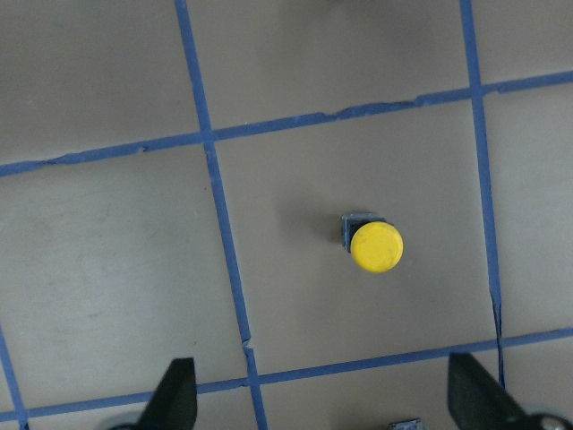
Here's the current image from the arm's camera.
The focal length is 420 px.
### I need to know: is the surface at (389, 377) over 60 centimetres from the camera? Return a boolean.
False

### dist the surface at (371, 166) to the surface at (127, 173)? Round it. Answer in a sentence.
The surface at (371, 166) and the surface at (127, 173) sit about 22 centimetres from each other.

### If I'm looking through this camera, how far away is the surface at (46, 136)? Round it. Answer in a sentence.
The image puts the surface at (46, 136) at a depth of 37 centimetres.

### Estimate the real-world distance between the surface at (357, 141) and the surface at (46, 136). Round it. Reply in plain English.
Straight-line distance, the surface at (357, 141) to the surface at (46, 136): 28 centimetres.

### I need to know: is the surface at (501, 367) over 100 centimetres from the camera? Return a boolean.
False

